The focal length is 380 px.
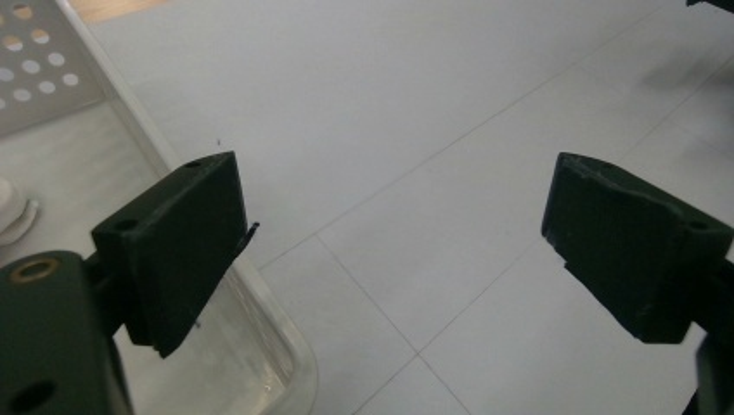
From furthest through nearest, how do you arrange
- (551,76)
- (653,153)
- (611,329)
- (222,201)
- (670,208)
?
(551,76) > (653,153) > (611,329) > (222,201) > (670,208)

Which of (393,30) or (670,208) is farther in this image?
(393,30)

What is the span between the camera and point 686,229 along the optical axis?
0.063 m

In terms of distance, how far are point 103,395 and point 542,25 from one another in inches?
18.30

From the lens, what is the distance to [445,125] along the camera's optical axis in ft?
0.974

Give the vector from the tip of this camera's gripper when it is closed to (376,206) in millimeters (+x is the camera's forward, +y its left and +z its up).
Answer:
(141, -1, -4)

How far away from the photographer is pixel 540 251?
240 millimetres

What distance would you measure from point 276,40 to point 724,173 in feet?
1.280

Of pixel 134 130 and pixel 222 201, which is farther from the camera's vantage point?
pixel 134 130

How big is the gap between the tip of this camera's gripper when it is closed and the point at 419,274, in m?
0.127

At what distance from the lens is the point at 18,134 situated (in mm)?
257

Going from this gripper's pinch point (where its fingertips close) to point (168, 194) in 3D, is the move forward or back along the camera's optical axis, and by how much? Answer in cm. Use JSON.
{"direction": "back", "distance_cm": 3.3}

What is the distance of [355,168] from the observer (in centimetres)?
26.6

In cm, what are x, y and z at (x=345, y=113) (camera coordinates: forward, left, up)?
(29.6, 1.7, 7.5)

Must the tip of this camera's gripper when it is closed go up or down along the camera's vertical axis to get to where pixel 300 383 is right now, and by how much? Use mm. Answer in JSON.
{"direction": "down", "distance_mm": 55}

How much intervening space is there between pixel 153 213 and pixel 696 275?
98 millimetres

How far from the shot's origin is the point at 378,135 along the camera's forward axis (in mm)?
285

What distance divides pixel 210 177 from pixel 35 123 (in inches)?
10.70

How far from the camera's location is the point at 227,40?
0.338m

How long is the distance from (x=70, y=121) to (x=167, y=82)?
74 mm

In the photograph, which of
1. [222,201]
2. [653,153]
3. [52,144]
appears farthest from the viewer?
[653,153]

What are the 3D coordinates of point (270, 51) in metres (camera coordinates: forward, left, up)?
(0.334, 0.086, 0.140)

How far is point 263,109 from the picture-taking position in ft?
0.957

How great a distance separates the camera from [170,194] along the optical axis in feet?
0.245

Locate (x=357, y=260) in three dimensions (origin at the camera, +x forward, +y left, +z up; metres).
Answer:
(0.226, 0.006, -0.031)

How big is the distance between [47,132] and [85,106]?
0.101 ft
